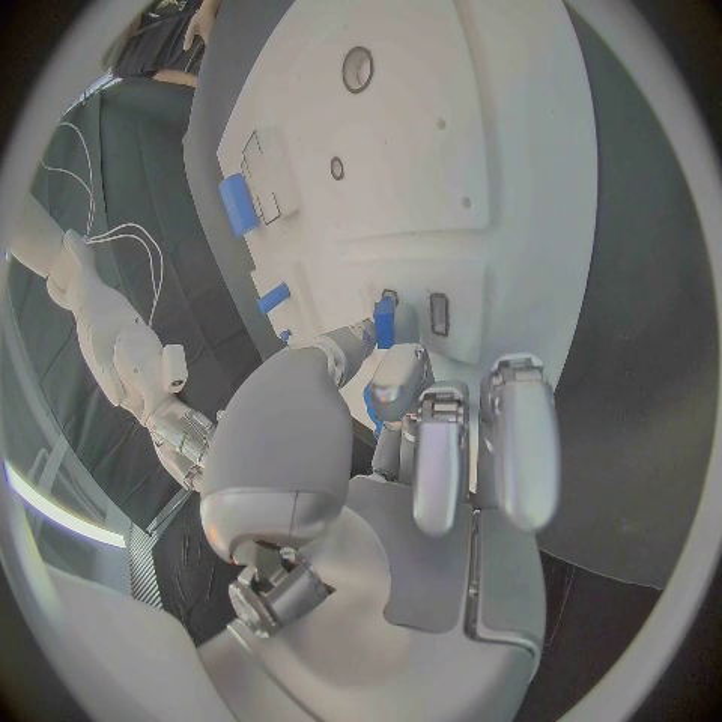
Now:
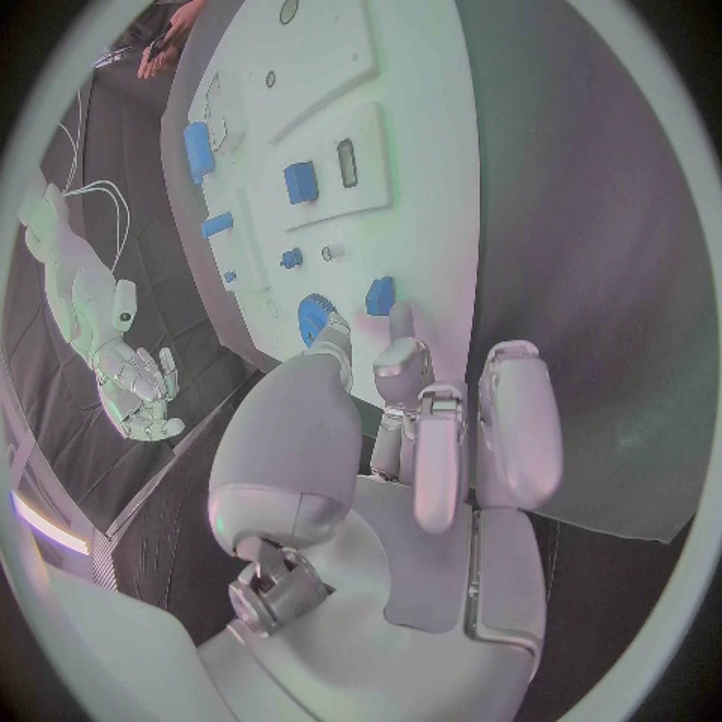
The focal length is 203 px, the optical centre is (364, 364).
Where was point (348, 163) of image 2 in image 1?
[440, 317]
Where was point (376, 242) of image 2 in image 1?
[455, 378]
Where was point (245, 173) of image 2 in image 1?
[303, 252]
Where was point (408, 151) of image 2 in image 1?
[503, 326]
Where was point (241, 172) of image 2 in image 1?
[297, 248]
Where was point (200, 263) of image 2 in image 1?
[243, 294]
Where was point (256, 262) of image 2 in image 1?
[318, 336]
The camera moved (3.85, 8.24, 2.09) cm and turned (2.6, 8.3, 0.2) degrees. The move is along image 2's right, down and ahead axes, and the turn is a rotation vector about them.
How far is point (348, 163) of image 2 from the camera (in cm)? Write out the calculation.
Match in image 1: (440, 317)
Lens distortion: too large to triangulate
Depth ~ 10.3 cm
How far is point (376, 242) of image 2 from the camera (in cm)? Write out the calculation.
Match in image 1: (455, 378)
Lens distortion: too large to triangulate
Depth ~ 13.1 cm
